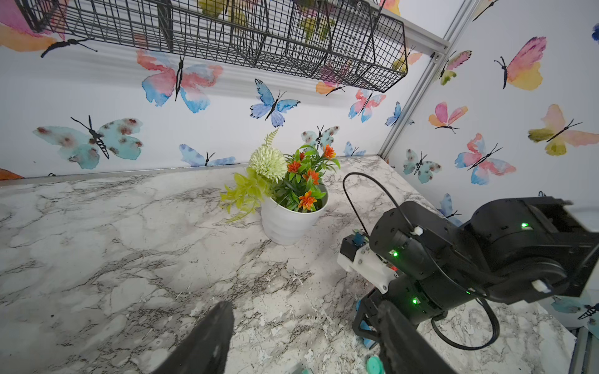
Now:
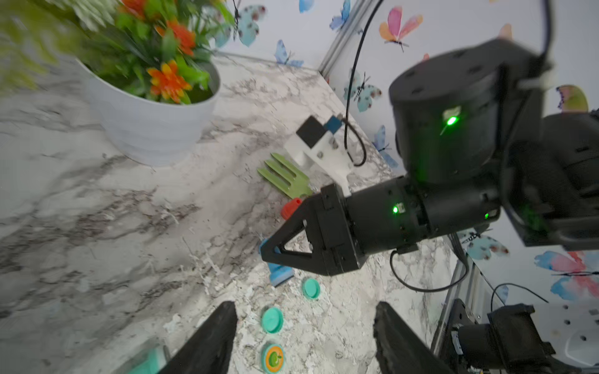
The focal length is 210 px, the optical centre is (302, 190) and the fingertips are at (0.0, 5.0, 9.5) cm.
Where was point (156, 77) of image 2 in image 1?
[302, 199]
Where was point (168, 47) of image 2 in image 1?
[309, 184]
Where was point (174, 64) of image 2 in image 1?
[310, 191]
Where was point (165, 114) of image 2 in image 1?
[303, 217]
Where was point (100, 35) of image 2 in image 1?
[278, 183]
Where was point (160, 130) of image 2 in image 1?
[296, 225]
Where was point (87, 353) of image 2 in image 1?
[269, 365]
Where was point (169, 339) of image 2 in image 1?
[308, 366]
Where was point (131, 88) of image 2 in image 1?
[289, 205]
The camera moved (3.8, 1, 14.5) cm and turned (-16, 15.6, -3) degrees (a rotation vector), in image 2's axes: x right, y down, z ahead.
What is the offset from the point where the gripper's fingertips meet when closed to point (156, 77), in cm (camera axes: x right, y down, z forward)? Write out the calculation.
In image 1: (302, 199)
Lens distortion: small
Corrected for the turn = (302, 199) rotated by (16, -15.6, 3) degrees = (243, 137)
Parallax in x = 243 - 156 = 87 px
Pixels from centre = 243 - 302 = -59 px
Depth = (focal length * move right - pixels from centre * move ahead) / parallax = (210 * 3.8 - (-59) * 14.5) / 87 = (798 - (-855.5)) / 87 = 1653.5 / 87 = 19.0 cm
Right of the camera: about -13.3 cm
Down from the camera: about -9.6 cm
From the fingertips = (right, down, depth) - fingertips = (-13.3, -9.6, 19.0) - (0.0, 5.0, 9.5) = (-13.3, -14.6, 9.5) cm
Between the fingers? no
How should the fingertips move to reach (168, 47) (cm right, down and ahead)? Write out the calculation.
In image 1: (309, 184)
Lens distortion: small
Corrected for the turn = (309, 184) rotated by (16, -15.6, 3) degrees = (251, 121)
Parallax in x = 251 - 168 = 83 px
Pixels from centre = 251 - 302 = -51 px
Depth = (focal length * move right - pixels from centre * move ahead) / parallax = (210 * 3.8 - (-51) * 14.5) / 83 = (798 - (-739.5)) / 83 = 1537.5 / 83 = 18.5 cm
Right of the camera: about -11.7 cm
Down from the camera: about -11.8 cm
From the fingertips = (right, down, depth) - fingertips = (-11.7, -11.8, 18.5) - (0.0, 5.0, 9.5) = (-11.7, -16.8, 9.0) cm
Between the fingers? no
